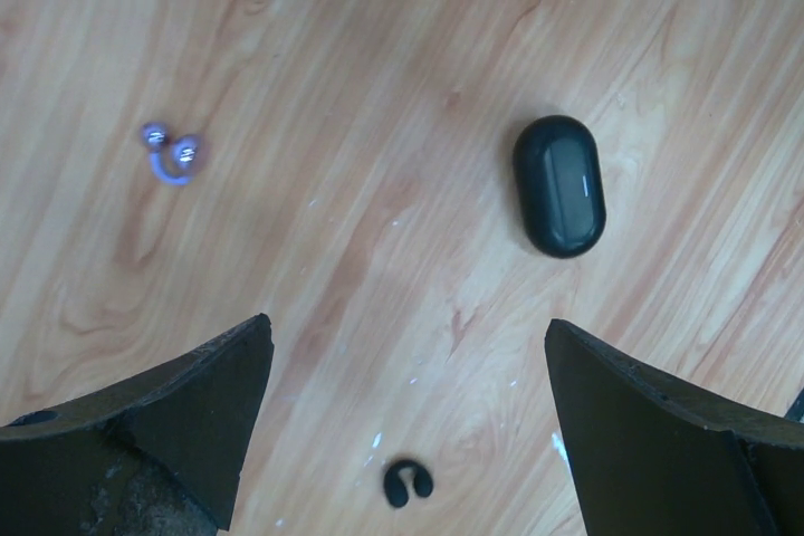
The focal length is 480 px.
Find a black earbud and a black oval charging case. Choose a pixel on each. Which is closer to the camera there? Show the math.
Black earbud: pixel (395, 490), depth ≈ 25.3 cm
Black oval charging case: pixel (556, 172), depth ≈ 21.6 cm
Comparison: 21.6 < 25.3
Closer to the camera: black oval charging case
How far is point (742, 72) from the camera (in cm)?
24.1
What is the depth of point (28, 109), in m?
0.208
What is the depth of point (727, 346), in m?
0.270
